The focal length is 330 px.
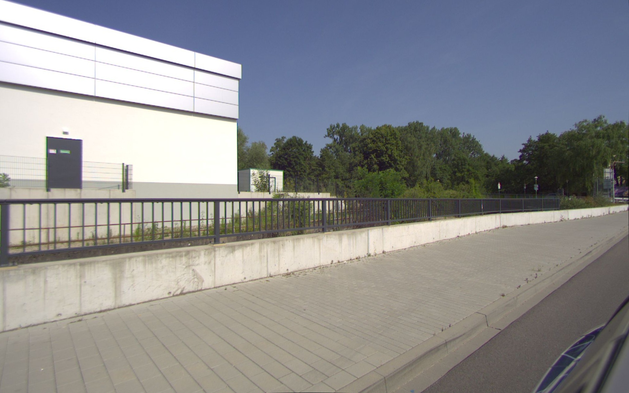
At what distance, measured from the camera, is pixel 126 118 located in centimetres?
1488

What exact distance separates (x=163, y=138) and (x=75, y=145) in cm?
350

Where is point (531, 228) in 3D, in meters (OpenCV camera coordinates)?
(9.38, 1.44, 13.77)

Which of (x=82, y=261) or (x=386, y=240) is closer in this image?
(x=386, y=240)

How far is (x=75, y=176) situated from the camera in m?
13.7

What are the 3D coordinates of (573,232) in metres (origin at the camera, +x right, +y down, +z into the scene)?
(9.82, 1.43, 12.11)

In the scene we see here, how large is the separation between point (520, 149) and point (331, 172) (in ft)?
154

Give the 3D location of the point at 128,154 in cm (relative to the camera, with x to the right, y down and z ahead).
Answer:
(-833, -169, 1492)

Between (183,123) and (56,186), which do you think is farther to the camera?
(183,123)

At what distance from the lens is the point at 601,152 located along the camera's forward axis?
5761 centimetres

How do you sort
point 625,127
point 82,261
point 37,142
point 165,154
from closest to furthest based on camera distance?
point 82,261 → point 37,142 → point 165,154 → point 625,127

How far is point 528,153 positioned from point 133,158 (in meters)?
86.2

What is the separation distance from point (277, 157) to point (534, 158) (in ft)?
188

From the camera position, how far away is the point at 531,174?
232ft

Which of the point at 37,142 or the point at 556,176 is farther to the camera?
the point at 556,176

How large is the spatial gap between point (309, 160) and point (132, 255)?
60409 millimetres

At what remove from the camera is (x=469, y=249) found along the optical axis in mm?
8405

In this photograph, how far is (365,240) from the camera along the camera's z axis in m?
7.45

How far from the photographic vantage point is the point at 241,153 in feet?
204

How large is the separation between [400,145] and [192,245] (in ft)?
225

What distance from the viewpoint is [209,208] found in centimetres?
1712

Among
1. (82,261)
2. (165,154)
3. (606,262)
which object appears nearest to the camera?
(606,262)

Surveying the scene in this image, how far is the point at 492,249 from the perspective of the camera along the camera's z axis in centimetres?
839
